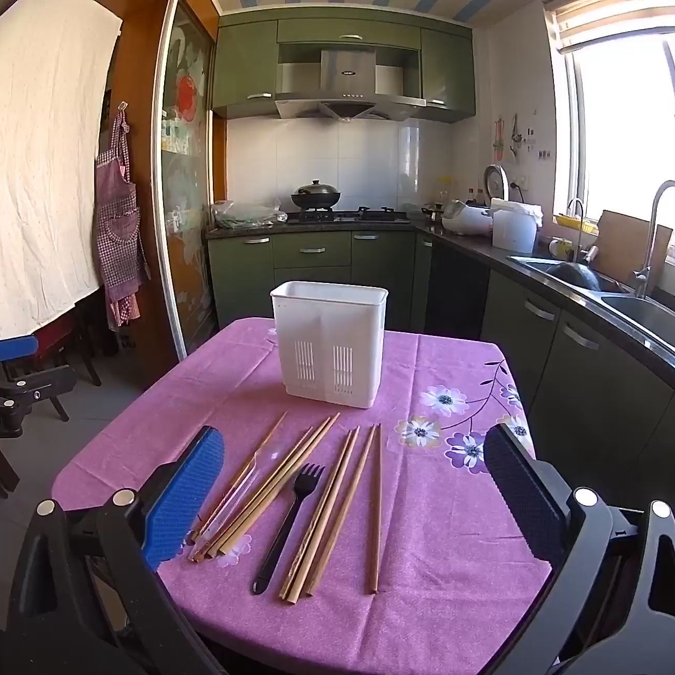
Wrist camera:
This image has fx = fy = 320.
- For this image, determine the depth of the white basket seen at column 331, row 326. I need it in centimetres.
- Its depth is about 39.0 cm.
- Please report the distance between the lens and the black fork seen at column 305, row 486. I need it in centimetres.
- It's 30.8 cm away.
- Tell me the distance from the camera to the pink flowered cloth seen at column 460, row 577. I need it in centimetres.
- 21.5 cm, roughly.
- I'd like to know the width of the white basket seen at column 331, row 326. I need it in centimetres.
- 13.9 cm, roughly.
